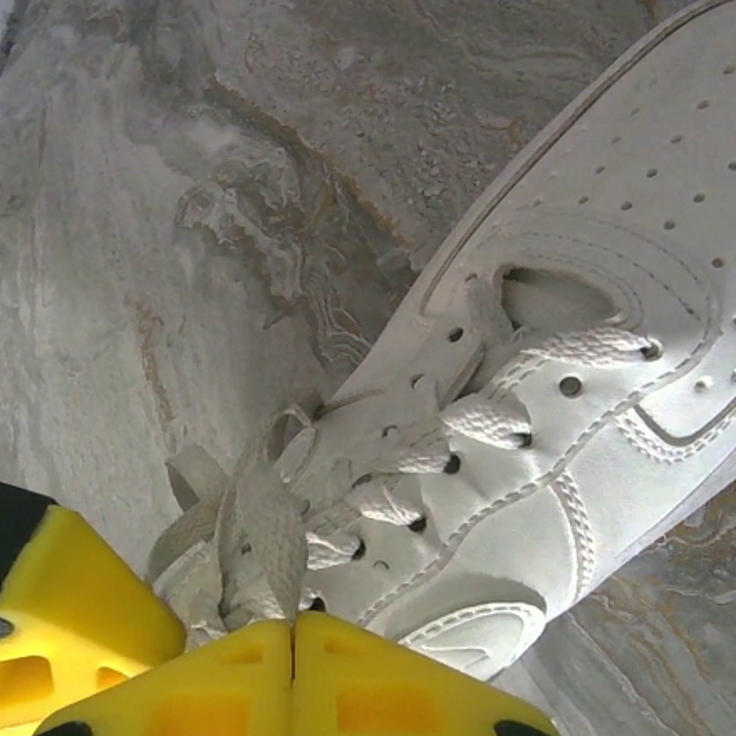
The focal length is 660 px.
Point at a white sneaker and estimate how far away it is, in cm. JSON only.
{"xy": [612, 310], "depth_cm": 11.8}
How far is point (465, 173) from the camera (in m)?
0.225
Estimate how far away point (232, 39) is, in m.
0.324
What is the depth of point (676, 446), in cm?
12.6
